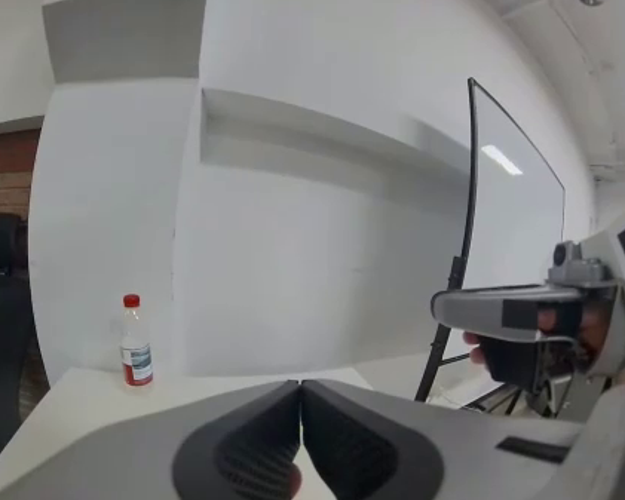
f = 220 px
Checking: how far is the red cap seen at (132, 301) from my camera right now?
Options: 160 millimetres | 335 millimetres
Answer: 335 millimetres
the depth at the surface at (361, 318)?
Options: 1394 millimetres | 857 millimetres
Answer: 857 millimetres
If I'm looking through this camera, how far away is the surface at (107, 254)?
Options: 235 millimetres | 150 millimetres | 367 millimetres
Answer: 367 millimetres
